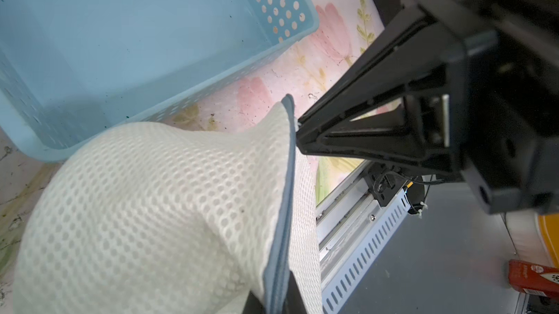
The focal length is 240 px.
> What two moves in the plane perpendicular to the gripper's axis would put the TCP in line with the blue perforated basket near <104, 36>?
You'd move 0.175 meters left and 0.078 meters up.
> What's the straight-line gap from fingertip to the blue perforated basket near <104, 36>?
0.281 meters away.
